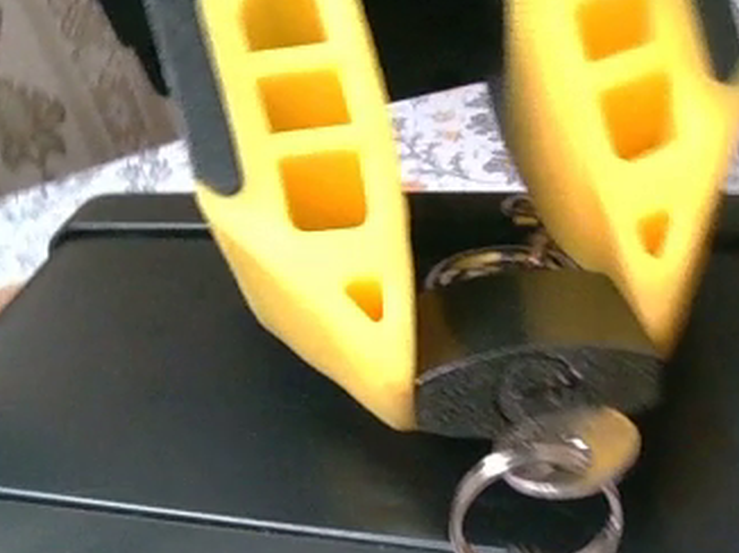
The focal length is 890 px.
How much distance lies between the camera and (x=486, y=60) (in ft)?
0.57

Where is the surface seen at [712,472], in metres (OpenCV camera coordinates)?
(0.051, 0.029, 0.124)

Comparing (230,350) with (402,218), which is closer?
(402,218)

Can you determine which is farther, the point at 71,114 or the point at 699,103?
the point at 71,114

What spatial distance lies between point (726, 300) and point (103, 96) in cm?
65.4

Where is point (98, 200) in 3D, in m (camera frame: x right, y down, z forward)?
(-0.064, -0.017, 0.224)

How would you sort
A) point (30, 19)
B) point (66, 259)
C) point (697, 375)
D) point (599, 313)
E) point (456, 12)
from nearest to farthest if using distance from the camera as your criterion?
point (599, 313), point (697, 375), point (456, 12), point (66, 259), point (30, 19)

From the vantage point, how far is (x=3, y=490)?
160 millimetres

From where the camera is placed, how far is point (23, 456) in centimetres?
16.5

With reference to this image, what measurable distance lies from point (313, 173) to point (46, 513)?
0.08 m

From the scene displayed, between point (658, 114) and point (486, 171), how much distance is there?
0.44 meters

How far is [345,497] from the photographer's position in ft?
0.45

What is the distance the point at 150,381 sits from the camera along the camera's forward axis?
0.17m

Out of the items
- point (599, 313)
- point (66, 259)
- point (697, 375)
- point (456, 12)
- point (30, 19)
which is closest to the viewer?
point (599, 313)

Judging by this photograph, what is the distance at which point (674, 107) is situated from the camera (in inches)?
4.60

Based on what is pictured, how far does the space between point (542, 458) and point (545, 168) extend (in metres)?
0.05

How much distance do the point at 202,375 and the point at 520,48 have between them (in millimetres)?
84

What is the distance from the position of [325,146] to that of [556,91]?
32 millimetres

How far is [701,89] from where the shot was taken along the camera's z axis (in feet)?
0.38

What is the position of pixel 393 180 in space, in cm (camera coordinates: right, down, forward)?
(0.3, -1.2, 11.4)

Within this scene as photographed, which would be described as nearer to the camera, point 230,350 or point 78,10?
point 230,350

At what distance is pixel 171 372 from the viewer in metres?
0.17

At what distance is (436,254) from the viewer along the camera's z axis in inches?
6.71
